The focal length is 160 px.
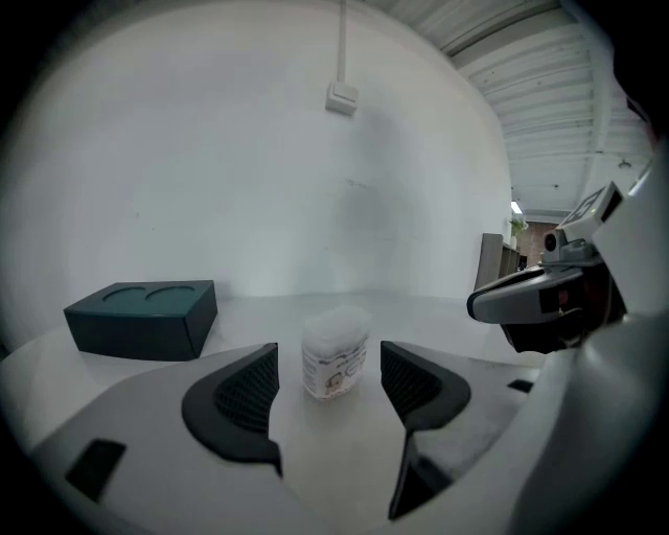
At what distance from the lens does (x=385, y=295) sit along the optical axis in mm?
460

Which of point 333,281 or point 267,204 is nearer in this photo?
point 267,204

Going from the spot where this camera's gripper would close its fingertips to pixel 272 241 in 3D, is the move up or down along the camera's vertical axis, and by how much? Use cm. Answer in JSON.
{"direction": "up", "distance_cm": 11.4}

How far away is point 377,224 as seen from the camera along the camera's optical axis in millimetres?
472

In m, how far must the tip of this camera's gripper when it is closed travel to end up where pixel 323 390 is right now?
0.064

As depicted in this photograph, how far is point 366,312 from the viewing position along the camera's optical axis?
34.0cm

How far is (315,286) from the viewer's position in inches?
16.96

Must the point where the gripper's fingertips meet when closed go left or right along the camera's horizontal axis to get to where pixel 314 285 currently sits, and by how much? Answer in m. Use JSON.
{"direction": "left", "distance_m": 0.064}

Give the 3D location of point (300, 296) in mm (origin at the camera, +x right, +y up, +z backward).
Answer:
(-90, -79, -409)

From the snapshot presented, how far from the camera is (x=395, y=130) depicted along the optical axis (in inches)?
17.22

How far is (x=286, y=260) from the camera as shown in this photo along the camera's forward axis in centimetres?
39.1

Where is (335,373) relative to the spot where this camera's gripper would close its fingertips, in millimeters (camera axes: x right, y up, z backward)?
(-7, -42, -14)

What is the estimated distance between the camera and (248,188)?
32.6cm

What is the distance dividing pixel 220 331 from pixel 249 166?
36.3 centimetres

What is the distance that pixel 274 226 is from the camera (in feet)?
1.198

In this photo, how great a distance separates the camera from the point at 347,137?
0.386 m

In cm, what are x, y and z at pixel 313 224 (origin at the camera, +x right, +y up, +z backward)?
(-5.5, 11.0, -40.0)

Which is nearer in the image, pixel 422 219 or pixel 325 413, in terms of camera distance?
pixel 325 413

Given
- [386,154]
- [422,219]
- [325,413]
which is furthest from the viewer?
[422,219]

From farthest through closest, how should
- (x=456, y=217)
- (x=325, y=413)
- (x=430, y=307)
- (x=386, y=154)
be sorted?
(x=456, y=217), (x=386, y=154), (x=430, y=307), (x=325, y=413)

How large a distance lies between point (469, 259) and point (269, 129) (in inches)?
43.26

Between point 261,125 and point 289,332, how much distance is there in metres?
0.486

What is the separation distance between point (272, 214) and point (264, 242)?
7.1cm

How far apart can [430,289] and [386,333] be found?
1.629 ft

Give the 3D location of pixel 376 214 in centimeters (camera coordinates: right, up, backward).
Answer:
(13.1, 16.0, -46.5)

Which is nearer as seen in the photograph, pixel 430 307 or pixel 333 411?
pixel 333 411

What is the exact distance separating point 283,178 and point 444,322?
1.669 ft
